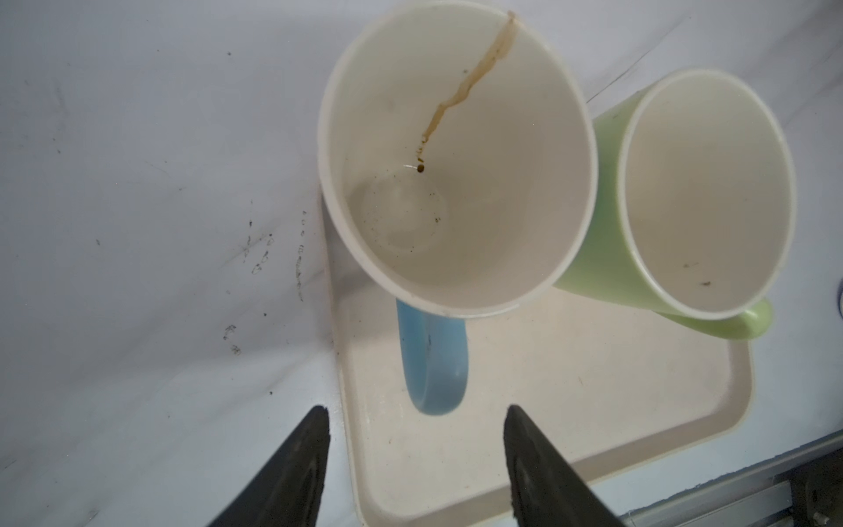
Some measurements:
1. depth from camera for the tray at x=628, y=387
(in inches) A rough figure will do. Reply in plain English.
Depth: 9in.
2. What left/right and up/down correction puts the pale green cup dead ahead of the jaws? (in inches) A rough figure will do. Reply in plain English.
Adjust 5in to the right and 1in up.
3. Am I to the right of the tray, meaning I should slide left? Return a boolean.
False
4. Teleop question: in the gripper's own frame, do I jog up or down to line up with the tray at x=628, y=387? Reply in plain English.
Shift down.
